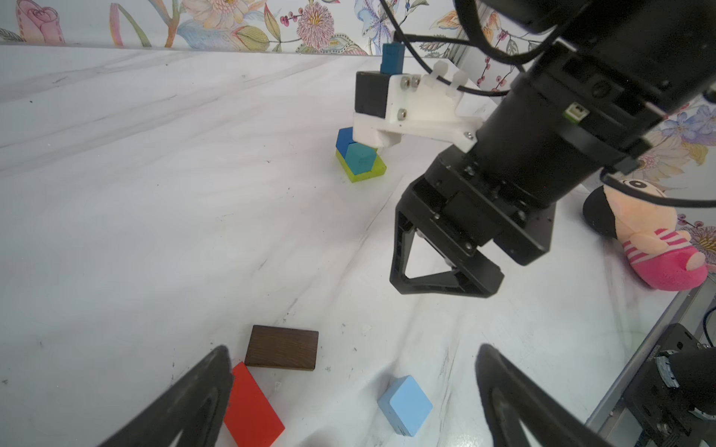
If the light-blue cube near (406, 405) were pushed straight away from the red block near (254, 425), which way would it move from the camera's view, left or right?
right
If the wrist camera rolled 180 degrees about its lens axis, on which side of the red block near (254, 425) would the light-blue cube near (406, 405) appear, right or left?
left
